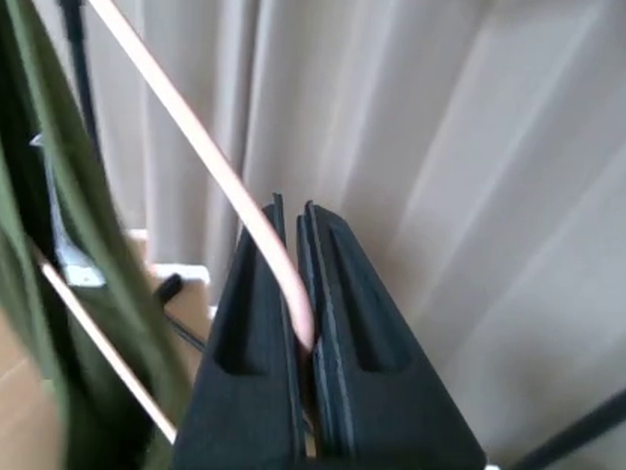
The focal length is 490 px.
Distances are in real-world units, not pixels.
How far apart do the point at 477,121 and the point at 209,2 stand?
0.385 meters

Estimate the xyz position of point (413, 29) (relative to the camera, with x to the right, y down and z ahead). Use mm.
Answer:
(109, -228, 560)

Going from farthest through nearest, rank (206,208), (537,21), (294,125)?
1. (206,208)
2. (294,125)
3. (537,21)

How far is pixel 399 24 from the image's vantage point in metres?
0.575

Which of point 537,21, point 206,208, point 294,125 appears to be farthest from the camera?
point 206,208

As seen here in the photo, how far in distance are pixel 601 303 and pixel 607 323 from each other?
3.6cm

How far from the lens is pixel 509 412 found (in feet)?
3.078

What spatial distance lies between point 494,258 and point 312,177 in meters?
0.303

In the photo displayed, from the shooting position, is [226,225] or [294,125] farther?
[226,225]

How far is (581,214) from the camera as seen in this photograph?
0.622 m

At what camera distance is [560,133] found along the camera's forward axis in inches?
23.42

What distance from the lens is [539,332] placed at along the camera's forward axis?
79.2cm

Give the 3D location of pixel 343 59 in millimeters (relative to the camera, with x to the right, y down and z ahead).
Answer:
(39, -233, 661)

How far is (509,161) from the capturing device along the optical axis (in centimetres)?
65.7

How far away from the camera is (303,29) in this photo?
61.1 cm

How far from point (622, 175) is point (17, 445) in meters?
1.091

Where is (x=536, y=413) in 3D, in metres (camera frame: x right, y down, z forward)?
(0.390, 0.315, 0.902)

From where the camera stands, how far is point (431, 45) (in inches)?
21.58

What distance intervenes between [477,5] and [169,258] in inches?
33.31

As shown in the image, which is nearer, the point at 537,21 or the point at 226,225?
the point at 537,21

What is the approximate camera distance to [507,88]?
1.986ft

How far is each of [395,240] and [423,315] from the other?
0.193 m

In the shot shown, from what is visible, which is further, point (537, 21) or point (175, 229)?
point (175, 229)
